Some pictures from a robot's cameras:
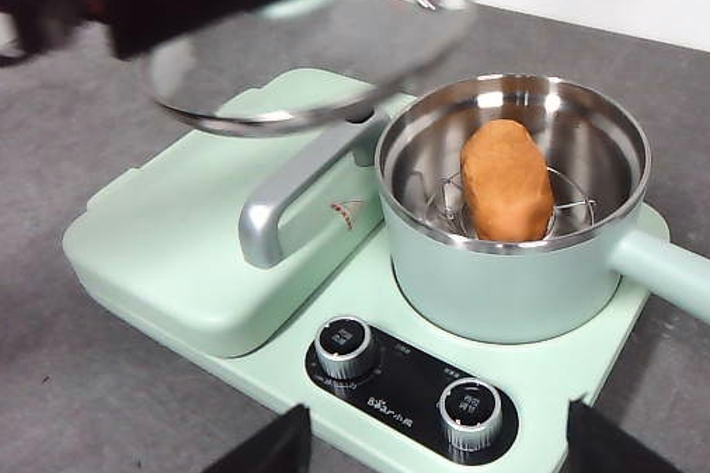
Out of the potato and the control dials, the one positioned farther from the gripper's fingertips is the potato.
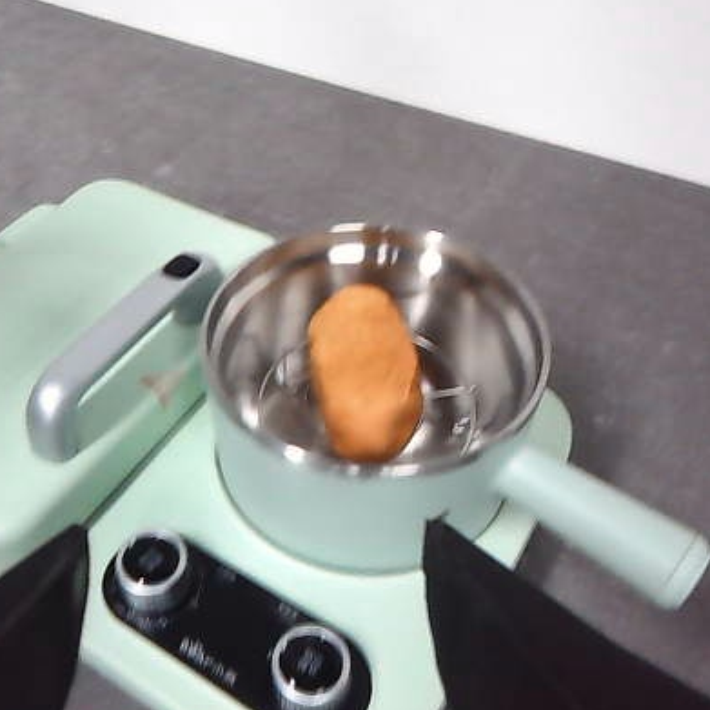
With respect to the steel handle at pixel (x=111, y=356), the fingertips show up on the right side of the frame.
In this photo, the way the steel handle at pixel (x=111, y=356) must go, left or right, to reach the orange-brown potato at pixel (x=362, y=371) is right.
